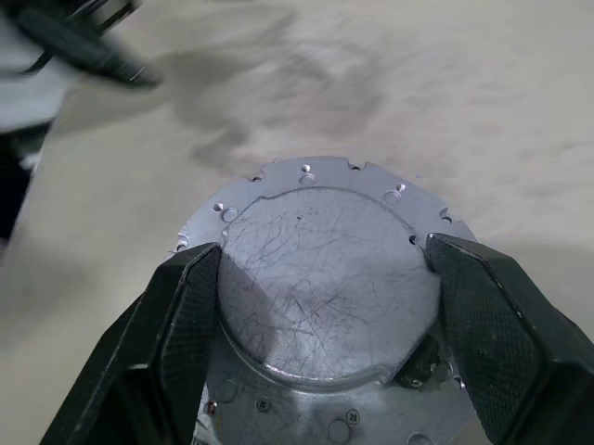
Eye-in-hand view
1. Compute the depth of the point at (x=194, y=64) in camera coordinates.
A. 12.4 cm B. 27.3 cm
B
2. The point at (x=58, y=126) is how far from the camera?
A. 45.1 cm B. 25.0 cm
B
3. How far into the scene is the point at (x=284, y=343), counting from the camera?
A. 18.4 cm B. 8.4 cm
B
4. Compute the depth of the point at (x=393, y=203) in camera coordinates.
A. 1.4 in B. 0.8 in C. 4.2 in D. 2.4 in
C
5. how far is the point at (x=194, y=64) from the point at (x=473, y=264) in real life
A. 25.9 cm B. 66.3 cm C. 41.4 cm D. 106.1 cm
A
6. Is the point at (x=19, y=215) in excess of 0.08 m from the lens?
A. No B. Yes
B
